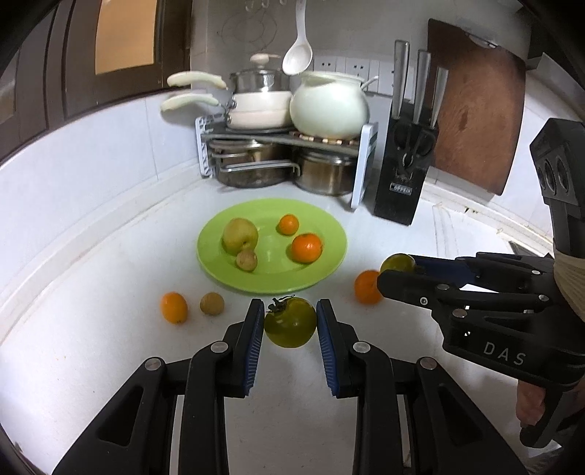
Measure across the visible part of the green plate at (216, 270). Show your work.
Physical size ≈ 21.2 cm
Edges: (196, 246), (347, 246)
Apparent size = 347 − 196 = 151 px
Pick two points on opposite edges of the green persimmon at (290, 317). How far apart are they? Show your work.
Physical size ≈ 2.8 cm
Edges: (290, 296), (290, 348)
Apparent size = 348 − 296 = 52 px
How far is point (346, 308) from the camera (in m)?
0.25
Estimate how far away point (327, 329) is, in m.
0.09
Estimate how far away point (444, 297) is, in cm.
8.6
